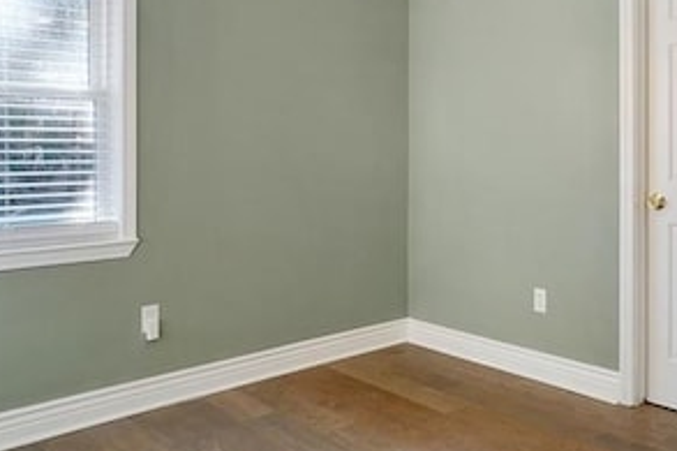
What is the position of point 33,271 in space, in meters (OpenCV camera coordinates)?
(-1.23, 0.17, 3.18)

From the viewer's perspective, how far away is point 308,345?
3.93 m

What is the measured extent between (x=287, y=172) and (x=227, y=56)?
2.20ft

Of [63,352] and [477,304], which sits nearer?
[63,352]

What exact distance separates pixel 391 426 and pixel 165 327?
1185 mm

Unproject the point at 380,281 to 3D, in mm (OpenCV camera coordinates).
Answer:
(272, 322, 4196)

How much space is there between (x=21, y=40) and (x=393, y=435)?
2.26m

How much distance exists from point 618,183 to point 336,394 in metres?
1.69

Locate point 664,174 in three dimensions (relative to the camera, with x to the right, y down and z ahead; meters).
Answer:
(1.48, -0.23, 2.93)

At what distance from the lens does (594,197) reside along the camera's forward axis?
10.4 feet

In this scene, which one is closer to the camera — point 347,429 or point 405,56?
point 347,429

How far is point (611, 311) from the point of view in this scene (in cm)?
314

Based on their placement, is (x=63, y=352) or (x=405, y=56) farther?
(x=405, y=56)

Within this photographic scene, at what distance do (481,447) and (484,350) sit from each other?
3.47 ft

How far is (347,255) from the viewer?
4.05 m

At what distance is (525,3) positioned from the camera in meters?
3.42

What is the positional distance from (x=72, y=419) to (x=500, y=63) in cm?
261

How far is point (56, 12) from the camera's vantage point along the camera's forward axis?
3187mm

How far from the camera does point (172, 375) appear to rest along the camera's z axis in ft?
11.6

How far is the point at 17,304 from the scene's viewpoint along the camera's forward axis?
316cm

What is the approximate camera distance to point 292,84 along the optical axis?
3.75m
